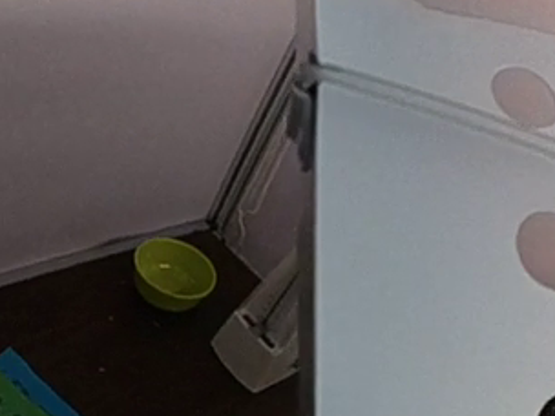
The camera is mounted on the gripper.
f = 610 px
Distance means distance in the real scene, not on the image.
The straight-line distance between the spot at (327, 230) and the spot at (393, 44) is 5.9 centimeters.
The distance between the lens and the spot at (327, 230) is 12.8 centimeters.
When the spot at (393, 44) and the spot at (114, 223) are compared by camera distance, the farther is the spot at (114, 223).
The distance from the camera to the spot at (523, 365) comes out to 12.1 centimeters.
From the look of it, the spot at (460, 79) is 15.4 centimeters from the camera.
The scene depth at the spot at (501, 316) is 12.6 centimeters.
